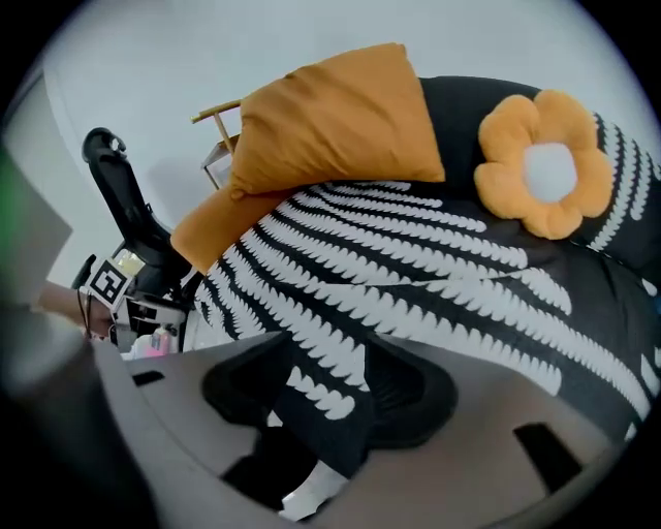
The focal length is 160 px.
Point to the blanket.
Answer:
(413, 280)

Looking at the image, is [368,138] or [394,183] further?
[394,183]

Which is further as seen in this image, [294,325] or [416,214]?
[416,214]

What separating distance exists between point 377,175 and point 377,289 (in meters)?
0.240

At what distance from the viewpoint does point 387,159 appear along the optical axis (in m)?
0.260

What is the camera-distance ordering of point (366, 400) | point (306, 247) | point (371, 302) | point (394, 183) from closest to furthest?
point (366, 400) → point (371, 302) → point (306, 247) → point (394, 183)

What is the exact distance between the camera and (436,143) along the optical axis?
0.249m

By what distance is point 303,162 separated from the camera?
0.291 meters

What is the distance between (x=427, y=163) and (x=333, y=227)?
232 millimetres

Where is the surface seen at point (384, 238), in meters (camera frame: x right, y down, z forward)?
(0.094, -0.036, 0.258)

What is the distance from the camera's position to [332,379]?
5.45 inches

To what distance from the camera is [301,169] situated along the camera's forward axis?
0.993 feet

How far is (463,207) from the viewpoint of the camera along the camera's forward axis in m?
0.276

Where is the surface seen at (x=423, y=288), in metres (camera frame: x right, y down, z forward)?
(0.105, 0.033, 0.157)

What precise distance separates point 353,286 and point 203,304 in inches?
14.69

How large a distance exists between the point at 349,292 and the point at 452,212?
28.7 cm

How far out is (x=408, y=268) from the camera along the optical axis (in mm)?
205

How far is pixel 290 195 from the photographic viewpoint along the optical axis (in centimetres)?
48.2
